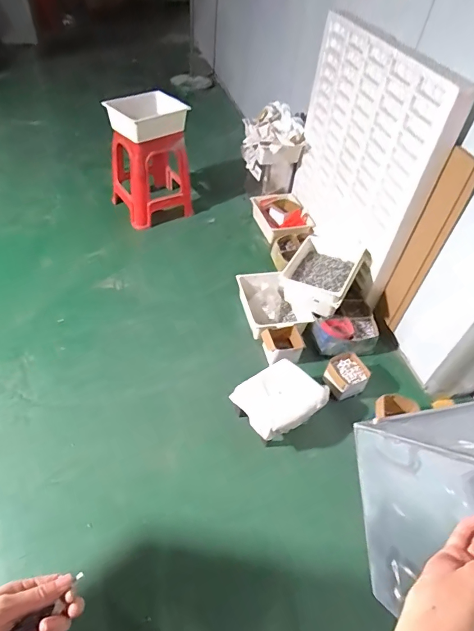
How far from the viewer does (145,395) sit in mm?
1601

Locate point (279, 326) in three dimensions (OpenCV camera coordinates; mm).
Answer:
(188, 53, 1803)

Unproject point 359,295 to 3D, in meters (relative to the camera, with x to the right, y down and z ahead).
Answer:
(0.564, -0.089, 1.903)

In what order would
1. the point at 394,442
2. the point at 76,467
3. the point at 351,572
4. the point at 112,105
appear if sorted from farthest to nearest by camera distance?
1. the point at 112,105
2. the point at 76,467
3. the point at 351,572
4. the point at 394,442

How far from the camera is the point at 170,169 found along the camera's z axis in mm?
2631

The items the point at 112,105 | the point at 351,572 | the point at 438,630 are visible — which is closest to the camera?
the point at 438,630

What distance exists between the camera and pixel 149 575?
1.222m

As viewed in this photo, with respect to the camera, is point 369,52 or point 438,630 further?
point 369,52

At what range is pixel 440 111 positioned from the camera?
1461mm

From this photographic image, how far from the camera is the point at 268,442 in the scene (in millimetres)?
1478

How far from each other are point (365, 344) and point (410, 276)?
1.134 ft

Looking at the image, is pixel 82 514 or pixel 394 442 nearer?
pixel 394 442

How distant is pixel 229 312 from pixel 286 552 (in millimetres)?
1053

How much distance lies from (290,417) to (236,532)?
41.9 centimetres

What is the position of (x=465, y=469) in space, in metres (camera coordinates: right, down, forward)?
(0.270, 0.184, 0.480)

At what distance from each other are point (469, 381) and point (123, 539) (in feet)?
4.578

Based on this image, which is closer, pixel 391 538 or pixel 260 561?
pixel 391 538

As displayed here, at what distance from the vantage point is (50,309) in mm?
1856

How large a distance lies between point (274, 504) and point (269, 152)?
1.911 metres

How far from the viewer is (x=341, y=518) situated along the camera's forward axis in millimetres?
1272

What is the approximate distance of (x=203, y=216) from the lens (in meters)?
2.585

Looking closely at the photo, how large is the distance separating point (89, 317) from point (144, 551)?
1040mm

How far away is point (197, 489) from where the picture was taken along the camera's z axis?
1.375 meters
